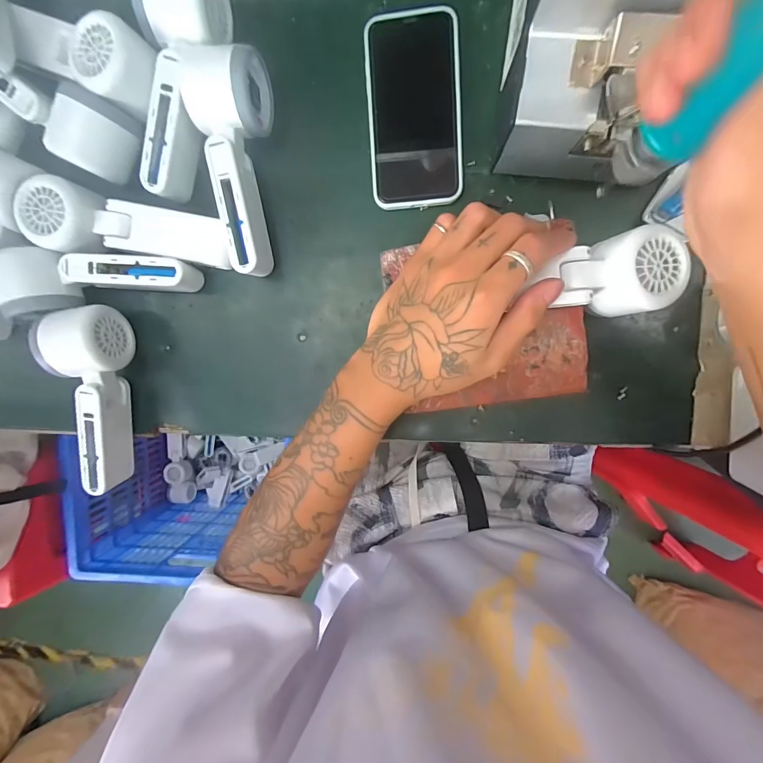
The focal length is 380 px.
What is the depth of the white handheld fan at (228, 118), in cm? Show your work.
Edge pixels: (236, 43), (236, 272)
Actual span ≈ 18.6 cm
Apparent span = 272 − 43 = 229 px
Depth = focal length × actual span / apparent span = 380 × 18.6 / 229 = 30.9 cm
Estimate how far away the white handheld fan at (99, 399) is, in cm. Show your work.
Edge pixels: (65, 309), (129, 478)
Actual span ≈ 16.3 cm
Apparent span = √((129 − 65)² + (478 − 309)²) = 181 px
Depth = focal length × actual span / apparent span = 380 × 16.3 / 181 = 34.2 cm
